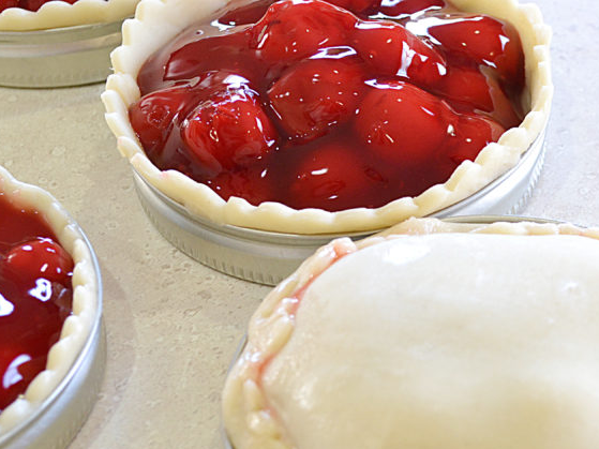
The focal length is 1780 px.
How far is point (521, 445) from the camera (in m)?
0.281
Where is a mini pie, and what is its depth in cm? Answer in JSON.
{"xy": [482, 400], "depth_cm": 28.5}
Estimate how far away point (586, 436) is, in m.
0.281
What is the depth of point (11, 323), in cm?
31.7
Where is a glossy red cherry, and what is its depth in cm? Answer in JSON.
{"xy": [316, 95], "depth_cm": 33.7}
